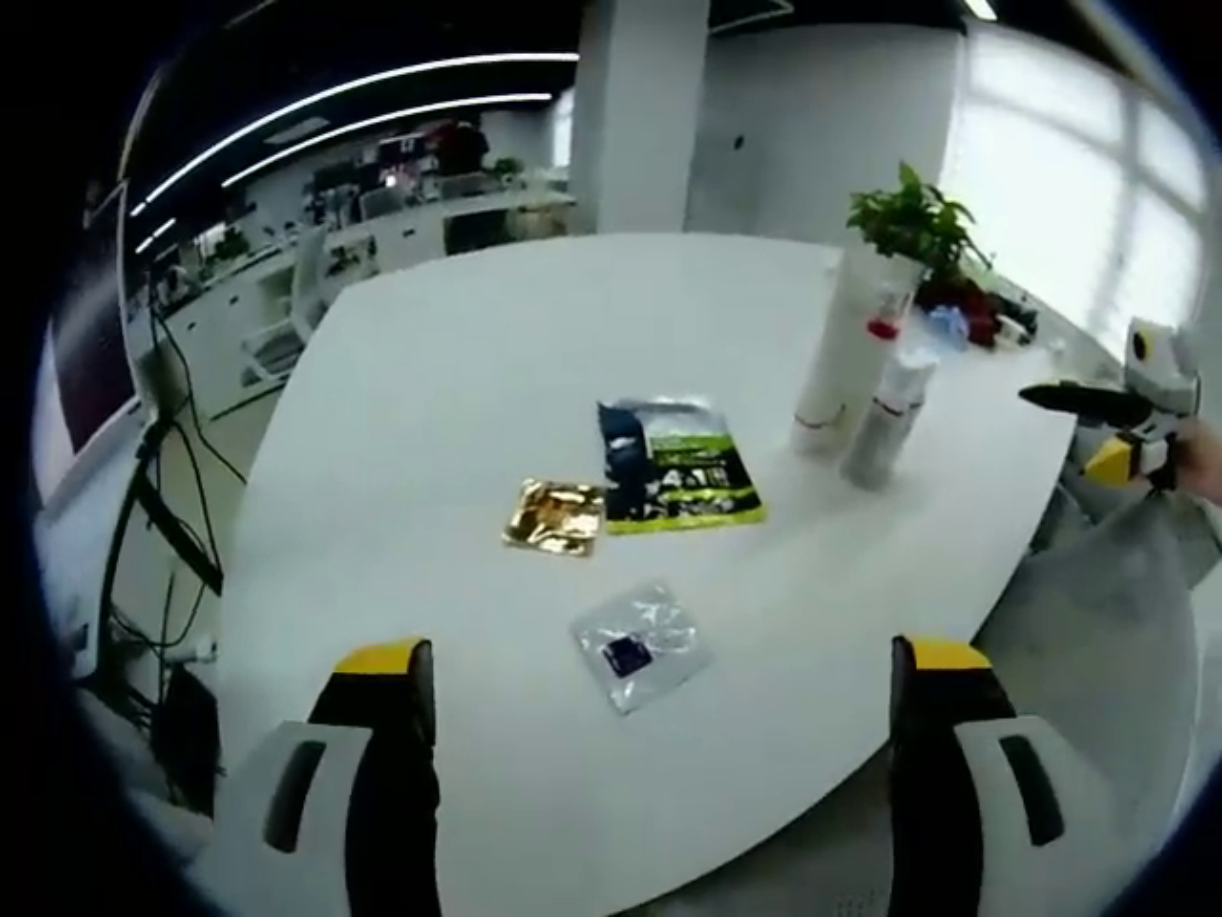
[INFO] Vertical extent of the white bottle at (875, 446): 12.1cm.
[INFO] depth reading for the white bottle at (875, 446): 29.5cm.
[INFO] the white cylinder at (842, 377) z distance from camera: 30.6cm.
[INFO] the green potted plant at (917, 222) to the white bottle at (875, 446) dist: 89.8cm.
